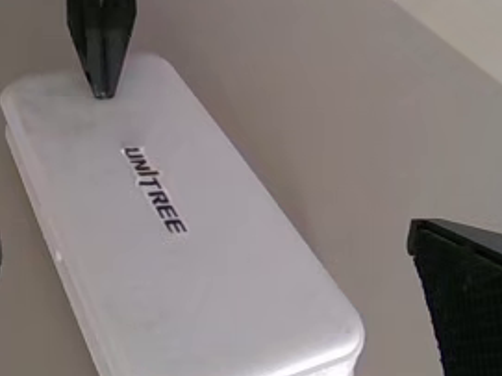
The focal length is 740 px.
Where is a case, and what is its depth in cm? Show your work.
Pixel: (188, 260)
Opposite edges: (64, 285), (274, 201)
Apparent size = sqrt((274 - 64)^2 + (285 - 201)^2) = 226 px
Actual size: about 9.0 cm
Depth = focal length * actual size / apparent size = 740 * 9.0 / 226 = 29.5 cm
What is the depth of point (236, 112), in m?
0.371
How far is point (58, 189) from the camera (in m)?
0.301
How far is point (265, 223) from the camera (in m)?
0.287
